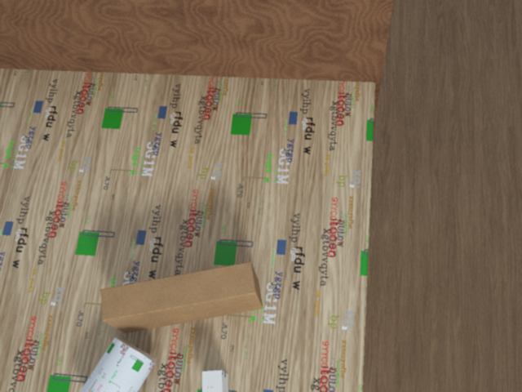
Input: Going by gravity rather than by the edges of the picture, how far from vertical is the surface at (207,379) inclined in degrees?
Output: 90
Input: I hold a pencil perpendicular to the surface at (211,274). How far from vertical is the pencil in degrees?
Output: 0
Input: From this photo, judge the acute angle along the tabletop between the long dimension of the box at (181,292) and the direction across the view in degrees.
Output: 9
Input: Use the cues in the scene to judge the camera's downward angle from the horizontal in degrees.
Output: 68
